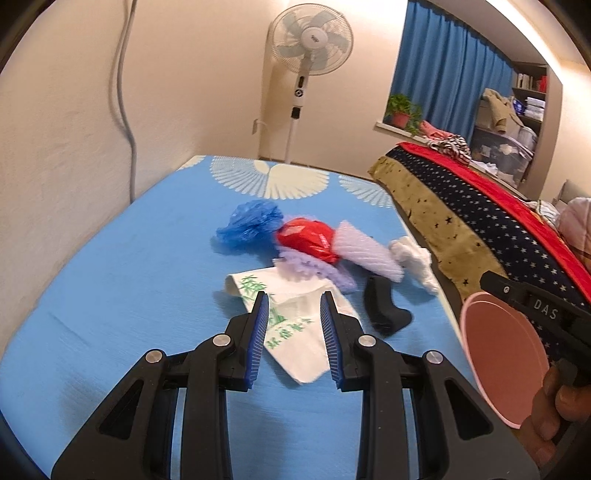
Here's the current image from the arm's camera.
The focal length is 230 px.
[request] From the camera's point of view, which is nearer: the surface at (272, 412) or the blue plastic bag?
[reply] surface at (272, 412)
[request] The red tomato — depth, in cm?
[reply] Red tomato not visible
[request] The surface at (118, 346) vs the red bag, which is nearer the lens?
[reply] surface at (118, 346)
